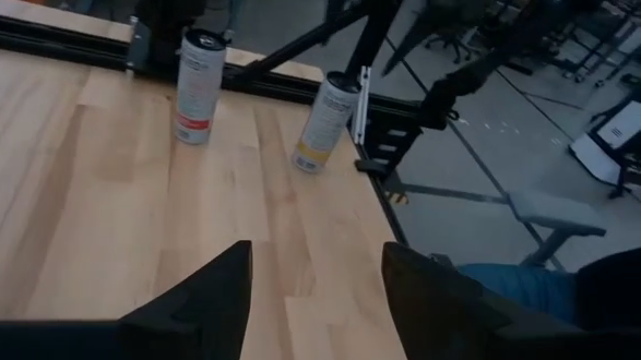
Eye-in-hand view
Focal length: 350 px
- Would the red-and-silver can at [202, 56] remain out ahead of the end effector after it moves 90 centimeters forward?
(1) Yes
(2) No
- (2) No
- how much do we translate the arm in the plane at right angles to the fingers to target the red-and-silver can at [202, 56]
(1) left 12.6 centimeters, then up 7.4 centimeters
(2) right 12.6 centimeters, then down 7.4 centimeters
(3) right 12.6 centimeters, then up 7.4 centimeters
(4) left 12.6 centimeters, then down 7.4 centimeters
- (1) left 12.6 centimeters, then up 7.4 centimeters
